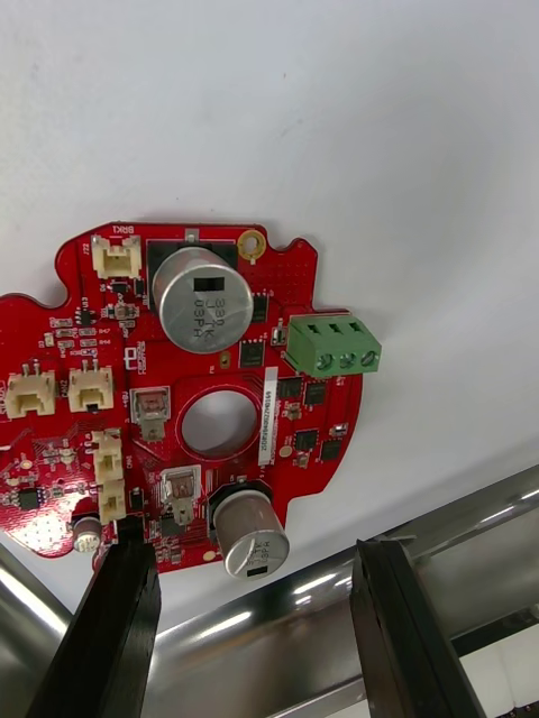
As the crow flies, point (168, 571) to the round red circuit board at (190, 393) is 5.4 centimeters.
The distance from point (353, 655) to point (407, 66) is 14.7 centimeters.
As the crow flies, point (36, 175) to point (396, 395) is 9.8 centimeters.
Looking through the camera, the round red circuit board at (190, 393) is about 9.8 centimeters away.
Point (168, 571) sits 11.7 centimeters from the camera.
